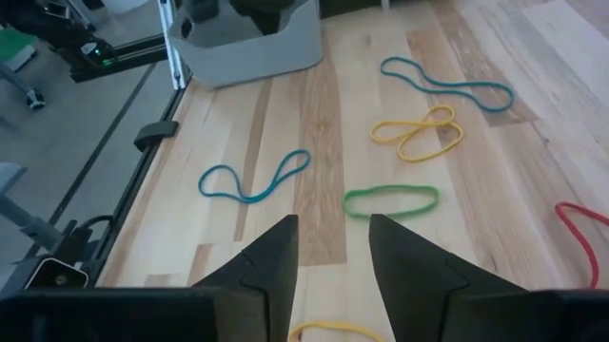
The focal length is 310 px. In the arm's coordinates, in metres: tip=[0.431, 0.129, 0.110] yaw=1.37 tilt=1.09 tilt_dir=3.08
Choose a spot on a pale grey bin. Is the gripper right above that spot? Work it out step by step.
Pale grey bin: at (231, 55)
Going straight down, the gripper lands at: (369, 321)
Offset right in the image ≈ -0.123 m
Offset up in the image ≈ 0.297 m
Image right, in the arm's axes = (cos(yaw), sin(yaw)) = (cos(1.37), sin(1.37)) = (0.199, 0.980)
Image up, in the arm's axes = (-sin(yaw), cos(yaw)) = (-0.980, 0.199)
Move = offset right × image right + offset up × image up = -0.123 × (0.199, 0.980) + 0.297 × (-0.980, 0.199) = (-0.316, -0.061) m
New position = tip + move = (0.431, 0.129) + (-0.316, -0.061) = (0.115, 0.068) m
Length of the move = √((-0.316)² + (-0.061)²) = 0.322 m
Lined up (within 0.02 m)? 0.322 ≥ 0.02, so no
